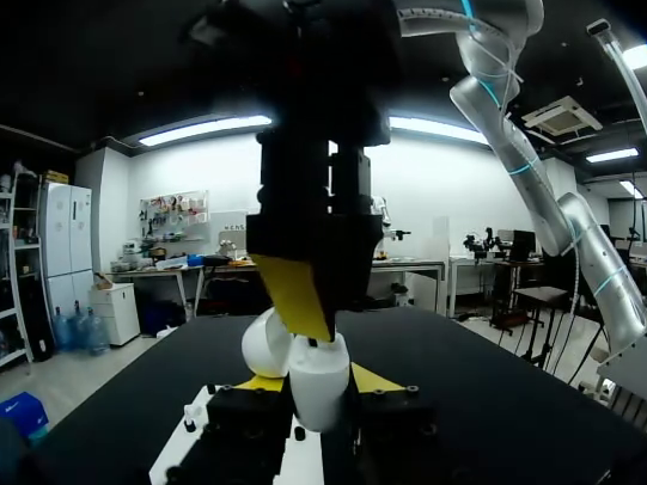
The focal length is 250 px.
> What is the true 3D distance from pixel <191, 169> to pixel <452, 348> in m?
3.59 m
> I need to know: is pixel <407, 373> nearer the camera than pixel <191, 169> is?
Yes
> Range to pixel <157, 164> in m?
3.03 m
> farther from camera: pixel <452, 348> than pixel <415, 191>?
No
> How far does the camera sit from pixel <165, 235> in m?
3.00 m
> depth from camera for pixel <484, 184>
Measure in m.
3.27 m
